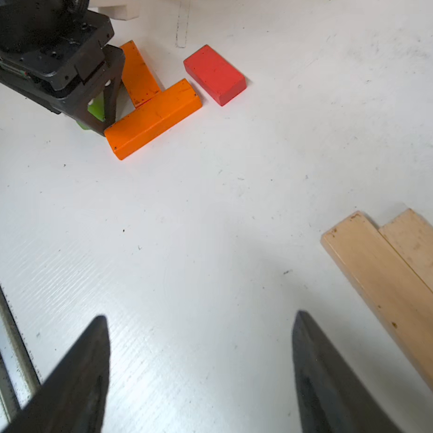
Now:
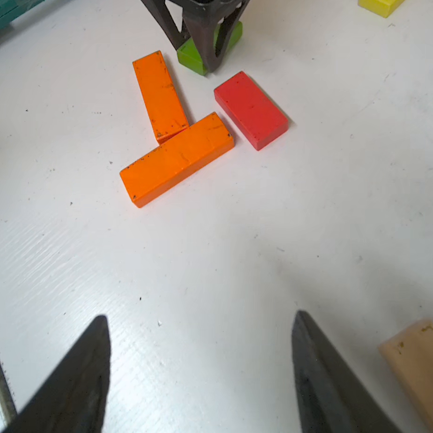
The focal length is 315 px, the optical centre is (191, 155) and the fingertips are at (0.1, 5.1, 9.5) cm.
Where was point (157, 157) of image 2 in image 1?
[135, 116]
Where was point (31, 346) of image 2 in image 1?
[31, 278]
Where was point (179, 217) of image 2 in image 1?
[155, 163]
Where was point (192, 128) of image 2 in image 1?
[164, 93]
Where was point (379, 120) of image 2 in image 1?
[322, 71]
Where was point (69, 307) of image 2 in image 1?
[63, 246]
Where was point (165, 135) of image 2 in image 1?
[141, 101]
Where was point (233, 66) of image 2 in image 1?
[200, 41]
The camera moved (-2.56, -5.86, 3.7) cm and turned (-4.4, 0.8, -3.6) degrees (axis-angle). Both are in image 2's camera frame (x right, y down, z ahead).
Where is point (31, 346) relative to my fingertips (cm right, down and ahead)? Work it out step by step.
Same point in image 1: (31, 278)
Lens distortion: small
Without the rotation = (31, 278) rotated by (4.4, -0.8, 3.6) degrees = (23, 242)
Parallax in y = 242 - 346 = -104 px
Pixels from centre = 242 - 155 = 87 px
Depth = (focal length · move down - pixels from centre · move ahead) / parallax = (315 · (-5.86) - 87 · 3.7) / (-104) = (-1845.9 - 321.9) / (-104) = -2167.8 / (-104) = 20.8 cm
Right of the camera ≈ -10.6 cm
Down from the camera ≈ 11.8 cm
From the fingertips = (right, down, depth) - fingertips = (-10.6, 11.8, 20.8) - (0.1, 5.1, 9.5) = (-10.7, 6.7, 11.3) cm
Is that point where the fingertips would close? no
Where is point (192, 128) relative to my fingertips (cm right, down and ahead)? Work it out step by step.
Same point in image 1: (164, 93)
Lens distortion: small
Without the rotation = (164, 93) rotated by (4.4, -0.8, 3.6) degrees = (164, 66)
Parallax in y = 66 - 128 = -62 px
Pixels from centre = 66 - 155 = -89 px
Depth = (focal length · move down - pixels from centre · move ahead) / parallax = (315 · (-5.86) - (-89) · 3.7) / (-62) = (-1845.9 - (-329.3)) / (-62) = -1516.6 / (-62) = 24.5 cm
Right of the camera ≈ 0.1 cm
Down from the camera ≈ -1.9 cm
From the fingertips = (right, down, depth) - fingertips = (0.1, -1.9, 24.5) - (0.1, 5.1, 9.5) = (0.0, -7.0, 15.0) cm
Is that point where the fingertips would close? no
